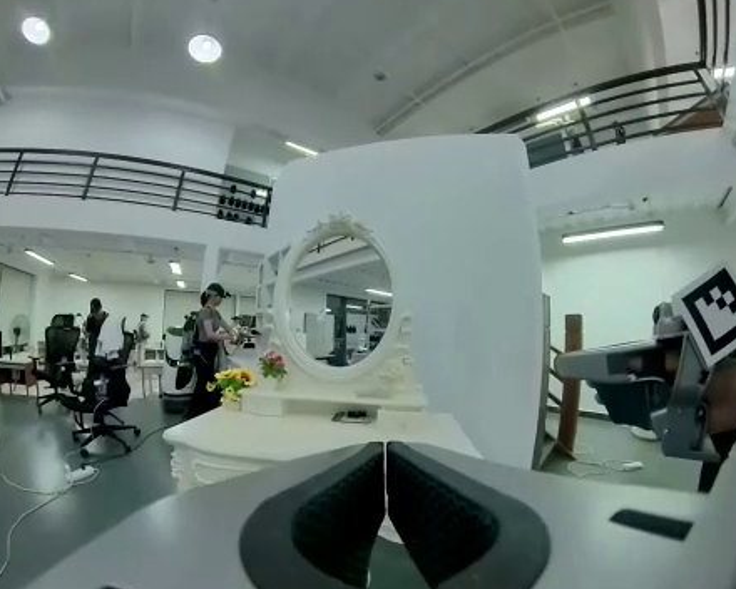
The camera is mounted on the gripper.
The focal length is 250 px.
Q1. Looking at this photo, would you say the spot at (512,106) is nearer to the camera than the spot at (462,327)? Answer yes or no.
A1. no

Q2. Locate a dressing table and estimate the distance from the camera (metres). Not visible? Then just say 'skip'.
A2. (337,435), 0.744 m

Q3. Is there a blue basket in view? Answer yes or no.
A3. no

